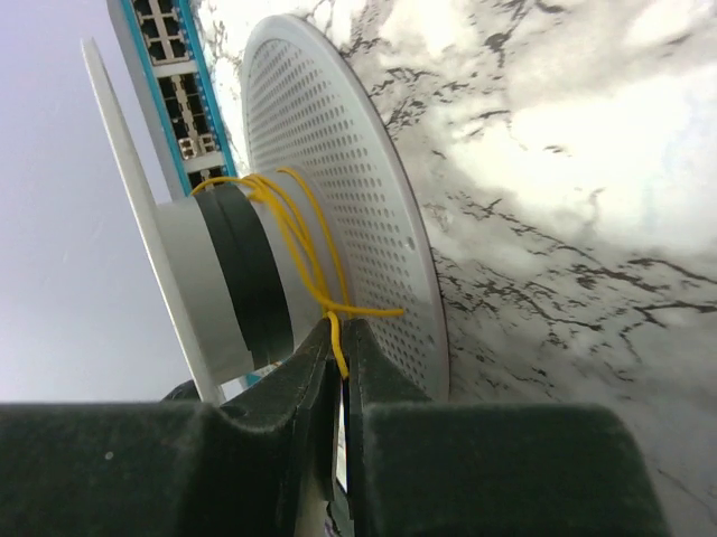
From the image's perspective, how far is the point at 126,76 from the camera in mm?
614

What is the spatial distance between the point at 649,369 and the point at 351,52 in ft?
0.349

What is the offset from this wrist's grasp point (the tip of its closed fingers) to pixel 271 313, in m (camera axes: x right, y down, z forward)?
(-0.027, -0.004, 0.011)

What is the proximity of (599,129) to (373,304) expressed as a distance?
106 millimetres

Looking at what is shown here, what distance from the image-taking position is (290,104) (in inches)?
6.66

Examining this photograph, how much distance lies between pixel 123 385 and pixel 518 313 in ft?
2.551

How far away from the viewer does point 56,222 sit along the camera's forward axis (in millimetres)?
622

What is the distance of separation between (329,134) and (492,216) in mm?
73

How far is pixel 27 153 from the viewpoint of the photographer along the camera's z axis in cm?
58.8

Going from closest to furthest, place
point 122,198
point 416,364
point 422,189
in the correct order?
point 422,189, point 416,364, point 122,198

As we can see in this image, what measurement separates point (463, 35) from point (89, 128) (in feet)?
2.238

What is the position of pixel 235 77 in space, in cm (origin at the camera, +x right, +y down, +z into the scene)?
(-7.2, -11.1, 25.0)

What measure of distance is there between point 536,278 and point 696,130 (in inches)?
1.53

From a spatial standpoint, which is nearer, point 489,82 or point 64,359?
point 489,82

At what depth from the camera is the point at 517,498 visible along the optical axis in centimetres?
2.9

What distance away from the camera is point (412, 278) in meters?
0.126

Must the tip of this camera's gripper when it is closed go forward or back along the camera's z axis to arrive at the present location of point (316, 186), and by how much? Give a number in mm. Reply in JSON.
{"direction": "forward", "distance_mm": 25}

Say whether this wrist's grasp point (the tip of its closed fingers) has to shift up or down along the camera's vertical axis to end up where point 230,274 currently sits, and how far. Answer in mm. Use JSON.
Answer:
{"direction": "up", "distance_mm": 18}

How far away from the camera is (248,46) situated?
192 millimetres

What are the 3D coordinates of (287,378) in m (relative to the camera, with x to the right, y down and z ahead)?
(-0.015, 0.022, 0.091)

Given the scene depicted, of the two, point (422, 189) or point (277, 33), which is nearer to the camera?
point (422, 189)

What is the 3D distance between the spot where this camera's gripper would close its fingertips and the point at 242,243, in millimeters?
47

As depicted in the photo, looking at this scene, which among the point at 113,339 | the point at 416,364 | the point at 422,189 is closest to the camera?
the point at 422,189

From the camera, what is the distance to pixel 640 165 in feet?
0.201

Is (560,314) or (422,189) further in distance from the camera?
(422,189)

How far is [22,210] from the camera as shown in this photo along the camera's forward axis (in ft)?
1.975

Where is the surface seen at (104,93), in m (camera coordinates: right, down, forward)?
(-0.064, -0.044, 0.108)
